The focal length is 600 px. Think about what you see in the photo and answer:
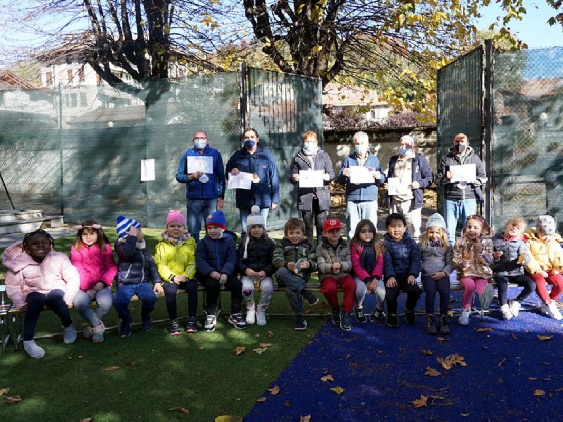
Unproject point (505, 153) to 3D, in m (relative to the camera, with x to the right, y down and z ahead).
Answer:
(3.94, -1.02, 10.53)

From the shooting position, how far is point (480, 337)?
568cm

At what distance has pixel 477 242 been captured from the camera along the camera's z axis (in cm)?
637

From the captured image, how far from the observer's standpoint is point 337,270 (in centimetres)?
622

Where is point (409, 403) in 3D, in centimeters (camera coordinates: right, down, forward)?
(91, 137, 425)

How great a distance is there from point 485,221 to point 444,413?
9.25 ft

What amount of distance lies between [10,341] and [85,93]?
8952mm

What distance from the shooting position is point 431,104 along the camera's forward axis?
652 inches

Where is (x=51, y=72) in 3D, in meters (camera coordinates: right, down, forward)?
(-7.76, -4.70, 20.28)

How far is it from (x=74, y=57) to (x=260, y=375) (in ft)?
50.5

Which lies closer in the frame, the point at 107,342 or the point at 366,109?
the point at 107,342

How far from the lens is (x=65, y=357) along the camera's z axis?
17.5ft

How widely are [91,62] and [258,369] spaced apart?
14814mm

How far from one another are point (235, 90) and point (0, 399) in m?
8.38

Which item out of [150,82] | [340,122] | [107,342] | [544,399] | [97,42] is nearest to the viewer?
[544,399]

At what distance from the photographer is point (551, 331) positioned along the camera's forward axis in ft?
18.9

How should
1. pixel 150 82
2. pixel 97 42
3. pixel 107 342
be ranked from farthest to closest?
pixel 97 42 > pixel 150 82 > pixel 107 342

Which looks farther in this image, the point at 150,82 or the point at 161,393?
the point at 150,82

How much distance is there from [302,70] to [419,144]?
5176 mm

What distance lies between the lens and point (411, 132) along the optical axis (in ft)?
60.8

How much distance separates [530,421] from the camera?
393 cm

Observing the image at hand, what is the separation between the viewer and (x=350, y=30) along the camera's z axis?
1569 cm

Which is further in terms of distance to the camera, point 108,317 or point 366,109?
point 366,109
